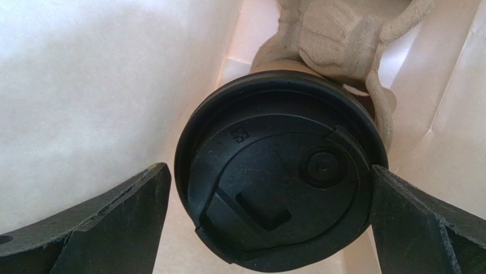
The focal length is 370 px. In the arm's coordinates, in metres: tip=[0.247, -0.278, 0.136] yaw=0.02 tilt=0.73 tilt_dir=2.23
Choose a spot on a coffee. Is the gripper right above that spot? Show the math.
Coffee: pixel (278, 170)
Spot straight below the gripper: (268, 177)
Offset right in the image ~ 0.004 m
Offset up in the image ~ 0.004 m
Image right, in the arm's axes = (cos(yaw), sin(yaw)) = (cos(0.02), sin(0.02)) = (1.000, 0.020)
Image up, in the arm's axes = (-sin(yaw), cos(yaw)) = (-0.020, 1.000)
Move = offset right * image right + offset up * image up = 0.004 * (1.000, 0.020) + 0.004 * (-0.020, 1.000) = (0.004, 0.004) m
New position = tip + move = (0.247, -0.278) + (0.004, 0.004) = (0.251, -0.274) m
Distance to move = sqrt(0.004**2 + 0.004**2) = 0.006 m
Lined up (within 0.02 m)? 0.006 < 0.02, so yes
